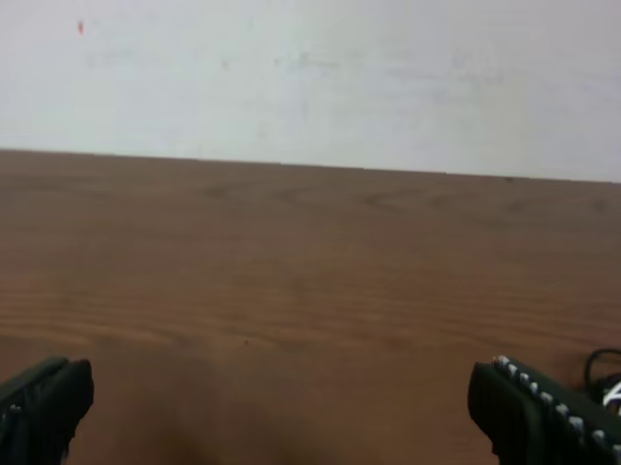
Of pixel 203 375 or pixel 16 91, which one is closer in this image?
pixel 203 375

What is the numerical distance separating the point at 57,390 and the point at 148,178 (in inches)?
18.72

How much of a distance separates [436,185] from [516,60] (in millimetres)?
196

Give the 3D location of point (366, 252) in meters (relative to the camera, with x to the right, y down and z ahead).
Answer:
(0.057, 0.021, 0.440)

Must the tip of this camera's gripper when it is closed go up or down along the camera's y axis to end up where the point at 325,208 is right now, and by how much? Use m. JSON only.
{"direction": "up", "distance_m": 0.063}

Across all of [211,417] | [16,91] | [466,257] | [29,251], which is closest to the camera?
[211,417]

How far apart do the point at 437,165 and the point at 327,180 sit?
0.181 m

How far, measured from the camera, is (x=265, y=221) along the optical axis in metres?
0.466

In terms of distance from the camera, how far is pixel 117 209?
17.68 inches

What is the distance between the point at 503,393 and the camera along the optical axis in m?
0.090

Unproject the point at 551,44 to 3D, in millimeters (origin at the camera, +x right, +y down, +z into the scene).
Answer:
(323, -253, 582)

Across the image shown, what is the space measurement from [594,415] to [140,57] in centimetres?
56.0

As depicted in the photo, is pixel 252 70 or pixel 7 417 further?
pixel 252 70

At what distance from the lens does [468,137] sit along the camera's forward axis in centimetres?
62.8

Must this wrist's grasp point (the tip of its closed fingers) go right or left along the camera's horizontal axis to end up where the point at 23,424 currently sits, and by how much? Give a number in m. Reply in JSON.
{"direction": "left", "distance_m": 0.045}

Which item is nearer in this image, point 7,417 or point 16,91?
point 7,417

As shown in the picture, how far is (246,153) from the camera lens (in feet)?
1.918

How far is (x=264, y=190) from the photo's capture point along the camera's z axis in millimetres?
531

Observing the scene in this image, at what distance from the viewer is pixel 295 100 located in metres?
0.559

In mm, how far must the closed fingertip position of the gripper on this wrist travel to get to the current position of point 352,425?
197

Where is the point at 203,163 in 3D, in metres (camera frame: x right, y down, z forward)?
(-0.150, -0.097, 0.579)

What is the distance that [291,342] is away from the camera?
320mm

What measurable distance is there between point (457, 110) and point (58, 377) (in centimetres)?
61.5

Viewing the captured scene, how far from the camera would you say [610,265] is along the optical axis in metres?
0.479

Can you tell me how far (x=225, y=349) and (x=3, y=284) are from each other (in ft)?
0.654

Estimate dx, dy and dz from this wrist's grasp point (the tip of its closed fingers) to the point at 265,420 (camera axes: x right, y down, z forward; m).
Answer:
(-0.021, 0.085, 0.167)

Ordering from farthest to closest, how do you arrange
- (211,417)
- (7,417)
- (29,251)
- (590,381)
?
1. (29,251)
2. (590,381)
3. (211,417)
4. (7,417)
